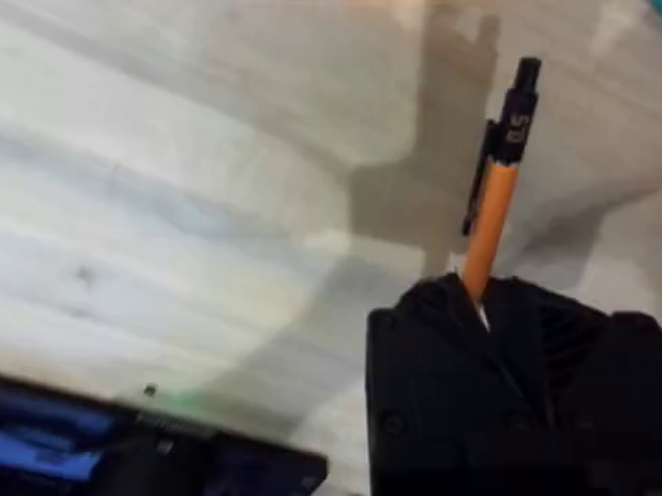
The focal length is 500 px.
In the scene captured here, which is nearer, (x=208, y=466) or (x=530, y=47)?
(x=530, y=47)

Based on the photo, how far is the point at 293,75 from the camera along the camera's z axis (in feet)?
0.57

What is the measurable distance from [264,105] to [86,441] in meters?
0.22

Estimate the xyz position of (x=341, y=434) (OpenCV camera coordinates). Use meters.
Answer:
(0.006, 0.113, 0.303)

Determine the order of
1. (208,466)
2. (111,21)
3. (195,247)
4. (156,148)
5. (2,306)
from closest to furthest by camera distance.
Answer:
(111,21)
(156,148)
(195,247)
(2,306)
(208,466)

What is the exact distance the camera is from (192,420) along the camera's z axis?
29.4 centimetres

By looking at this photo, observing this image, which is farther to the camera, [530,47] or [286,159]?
[286,159]

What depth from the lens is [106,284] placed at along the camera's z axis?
0.23 m

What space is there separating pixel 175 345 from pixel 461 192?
15.9 cm

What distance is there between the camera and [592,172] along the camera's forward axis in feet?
0.64

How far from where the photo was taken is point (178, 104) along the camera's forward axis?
18.2 centimetres

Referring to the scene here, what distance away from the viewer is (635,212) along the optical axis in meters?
0.21

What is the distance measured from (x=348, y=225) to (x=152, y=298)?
9.9cm

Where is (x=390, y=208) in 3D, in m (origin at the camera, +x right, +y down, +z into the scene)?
(0.025, -0.016, 0.206)

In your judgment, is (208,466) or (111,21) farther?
(208,466)

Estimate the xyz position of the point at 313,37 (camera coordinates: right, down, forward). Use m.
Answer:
(-0.006, -0.069, 0.167)

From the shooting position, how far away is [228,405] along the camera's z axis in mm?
286

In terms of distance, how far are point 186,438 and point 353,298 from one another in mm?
136

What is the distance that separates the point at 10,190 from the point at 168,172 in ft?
0.21

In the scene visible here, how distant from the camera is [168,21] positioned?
16.5cm

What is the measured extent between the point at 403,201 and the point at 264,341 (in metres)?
0.10

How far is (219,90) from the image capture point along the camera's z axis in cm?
17.9

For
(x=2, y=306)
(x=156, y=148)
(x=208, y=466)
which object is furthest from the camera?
(x=208, y=466)
